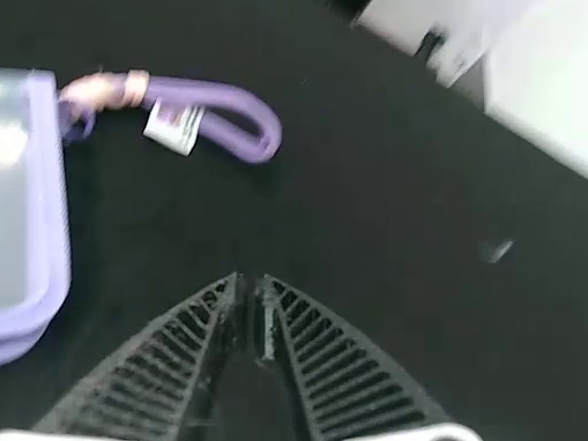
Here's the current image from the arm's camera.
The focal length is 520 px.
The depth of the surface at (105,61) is 303 mm.
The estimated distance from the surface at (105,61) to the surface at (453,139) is 258 mm.
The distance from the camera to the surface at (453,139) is 407 mm.
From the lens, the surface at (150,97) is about 300 mm away.
